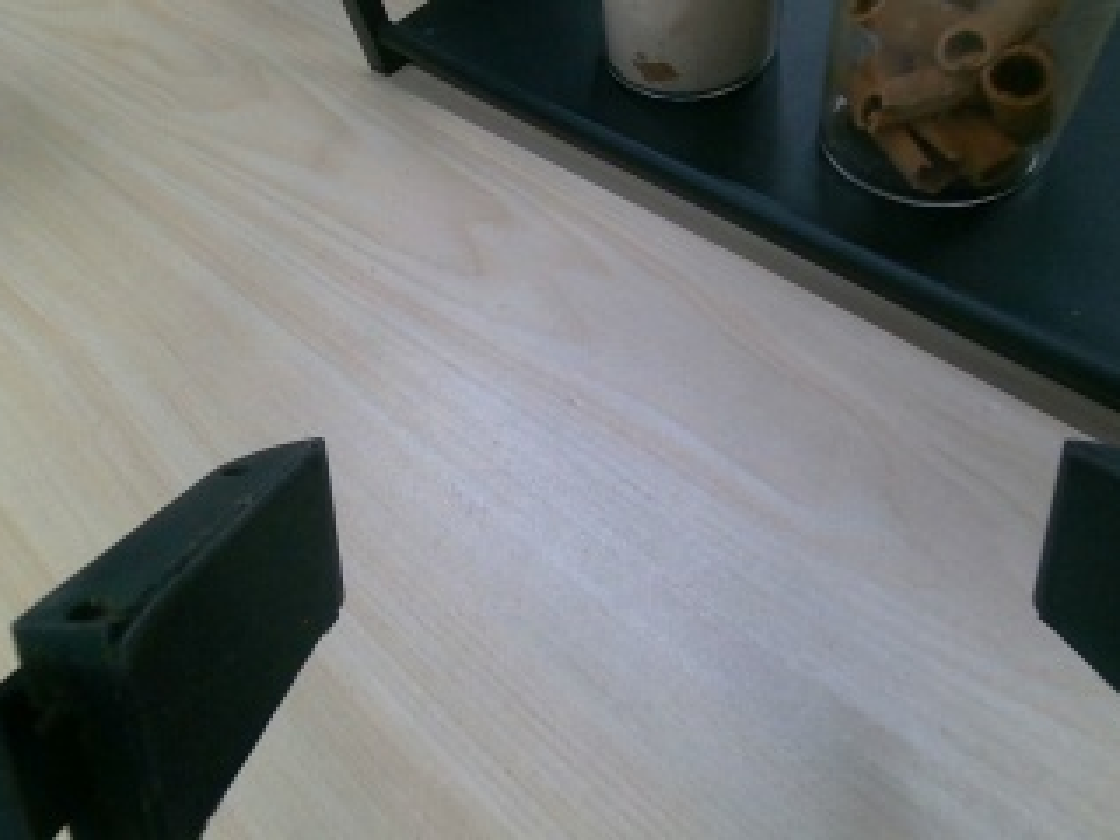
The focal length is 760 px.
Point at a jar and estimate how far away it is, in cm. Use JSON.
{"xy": [957, 78], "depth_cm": 18.0}
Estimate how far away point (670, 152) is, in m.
0.227
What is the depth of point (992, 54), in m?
0.174
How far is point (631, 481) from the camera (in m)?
0.180
